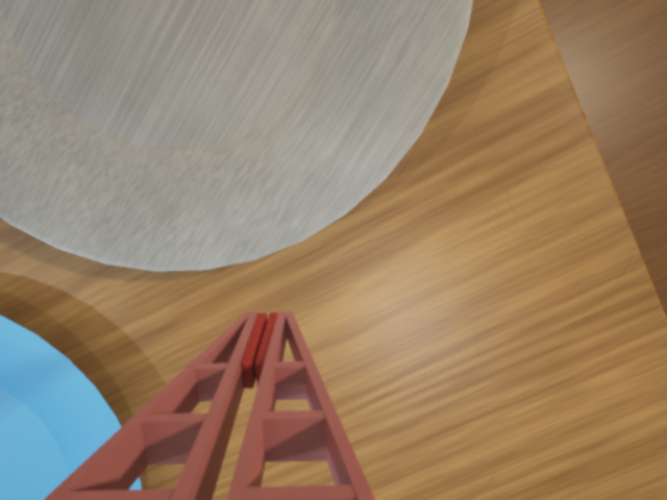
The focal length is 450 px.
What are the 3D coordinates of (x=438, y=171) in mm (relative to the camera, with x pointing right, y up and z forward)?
(47, 35, 201)

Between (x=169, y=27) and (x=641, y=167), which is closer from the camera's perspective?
(x=169, y=27)

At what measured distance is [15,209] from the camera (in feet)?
0.635

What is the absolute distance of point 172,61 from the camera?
0.634ft

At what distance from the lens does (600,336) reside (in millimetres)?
212

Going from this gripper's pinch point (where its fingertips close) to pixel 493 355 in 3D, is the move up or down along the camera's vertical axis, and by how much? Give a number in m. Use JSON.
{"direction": "down", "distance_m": 0.033}

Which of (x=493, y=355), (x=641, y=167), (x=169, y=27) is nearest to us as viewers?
(x=169, y=27)

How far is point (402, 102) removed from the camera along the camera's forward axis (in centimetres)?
18.3

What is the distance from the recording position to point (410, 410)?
221 mm

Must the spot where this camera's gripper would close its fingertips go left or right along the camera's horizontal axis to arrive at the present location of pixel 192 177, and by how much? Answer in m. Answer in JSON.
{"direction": "left", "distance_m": 0.047}

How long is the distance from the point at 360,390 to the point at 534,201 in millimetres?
121

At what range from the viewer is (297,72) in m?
0.192

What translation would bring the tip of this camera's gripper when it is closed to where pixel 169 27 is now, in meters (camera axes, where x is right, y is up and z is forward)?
(-0.055, 0.113, 0.083)

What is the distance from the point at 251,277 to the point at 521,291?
0.127m

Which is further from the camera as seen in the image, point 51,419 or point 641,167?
point 641,167

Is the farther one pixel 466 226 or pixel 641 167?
pixel 641 167

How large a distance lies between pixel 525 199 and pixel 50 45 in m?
0.220

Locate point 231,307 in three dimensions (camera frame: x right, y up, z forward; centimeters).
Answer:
(-4.9, -2.8, 21.5)

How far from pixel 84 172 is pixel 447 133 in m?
0.161

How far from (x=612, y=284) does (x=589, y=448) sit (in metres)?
0.083

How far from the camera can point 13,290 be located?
21.7 cm

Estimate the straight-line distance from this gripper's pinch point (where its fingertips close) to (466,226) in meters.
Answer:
0.127

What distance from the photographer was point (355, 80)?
0.612ft

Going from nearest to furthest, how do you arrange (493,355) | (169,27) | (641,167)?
(169,27) < (493,355) < (641,167)

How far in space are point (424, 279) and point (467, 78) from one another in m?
0.091

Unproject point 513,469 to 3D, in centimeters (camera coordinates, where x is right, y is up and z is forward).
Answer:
(9.0, -11.0, 22.4)

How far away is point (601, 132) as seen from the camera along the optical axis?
960 mm
